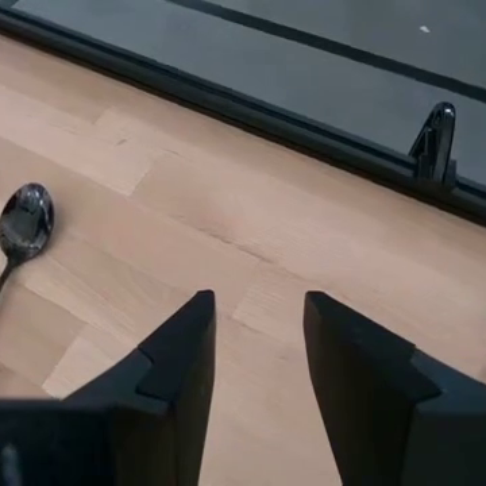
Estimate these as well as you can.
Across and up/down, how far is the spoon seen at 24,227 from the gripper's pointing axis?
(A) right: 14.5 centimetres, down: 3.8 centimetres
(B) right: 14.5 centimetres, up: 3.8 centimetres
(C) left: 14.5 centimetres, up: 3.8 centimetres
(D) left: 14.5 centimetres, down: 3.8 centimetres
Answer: D
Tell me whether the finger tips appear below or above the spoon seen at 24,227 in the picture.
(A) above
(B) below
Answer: B
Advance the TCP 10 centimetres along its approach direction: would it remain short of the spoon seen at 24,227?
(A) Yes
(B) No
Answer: A
